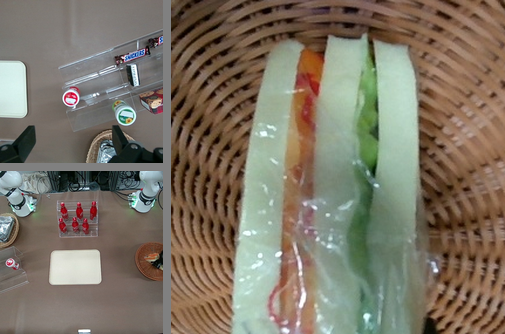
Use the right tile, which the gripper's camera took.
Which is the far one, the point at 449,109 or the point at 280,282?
The point at 449,109.
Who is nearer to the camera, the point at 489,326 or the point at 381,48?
The point at 381,48.
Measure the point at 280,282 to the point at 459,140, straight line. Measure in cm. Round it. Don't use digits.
Nine centimetres.
